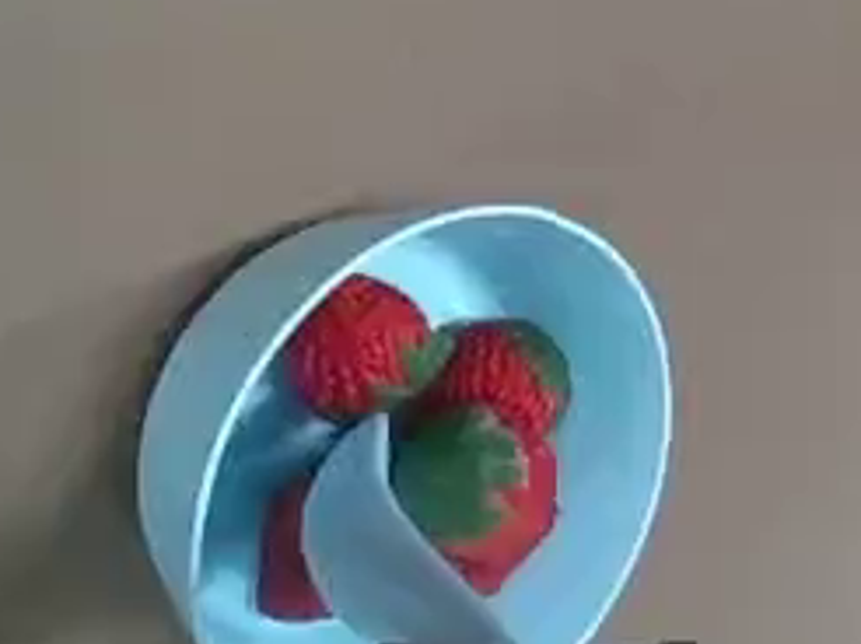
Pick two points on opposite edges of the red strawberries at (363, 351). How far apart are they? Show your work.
Real size ≈ 2.9 cm
Opposite edges: (308, 406), (410, 305)
Size in pixels = sqrt((410 - 308)^2 + (406 - 305)^2) = 144 px
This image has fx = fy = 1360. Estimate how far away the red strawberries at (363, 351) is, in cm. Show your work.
Depth = focal length * real size / size in pixels = 1360 * 2.9 / 144 = 27.4 cm
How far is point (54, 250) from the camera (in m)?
0.250
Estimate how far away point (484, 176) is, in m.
0.322
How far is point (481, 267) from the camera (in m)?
0.305
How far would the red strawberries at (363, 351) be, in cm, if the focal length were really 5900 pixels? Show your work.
Depth = focal length * real size / size in pixels = 5900 * 2.9 / 144 = 118.8 cm
